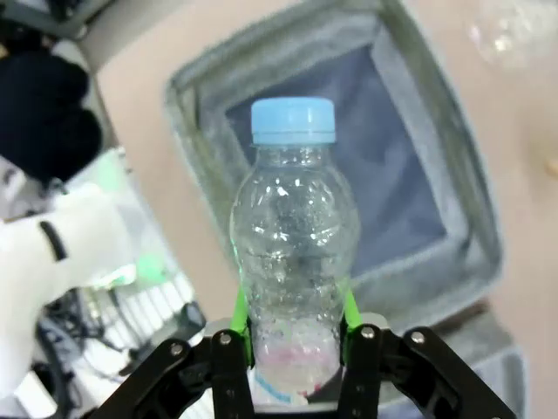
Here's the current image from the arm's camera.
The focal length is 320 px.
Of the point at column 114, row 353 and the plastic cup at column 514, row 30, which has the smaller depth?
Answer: The plastic cup at column 514, row 30, by the look of it.
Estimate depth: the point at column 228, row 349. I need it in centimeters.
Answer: It's 10.0 centimeters away.
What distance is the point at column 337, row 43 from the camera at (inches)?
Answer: 11.2 inches.
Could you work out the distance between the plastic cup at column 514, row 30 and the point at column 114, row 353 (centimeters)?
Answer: Just about 85.3 centimeters.
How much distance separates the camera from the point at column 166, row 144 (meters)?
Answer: The camera is 0.337 meters from the point at column 166, row 144.
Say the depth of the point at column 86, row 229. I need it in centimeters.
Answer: It's about 39.4 centimeters away.
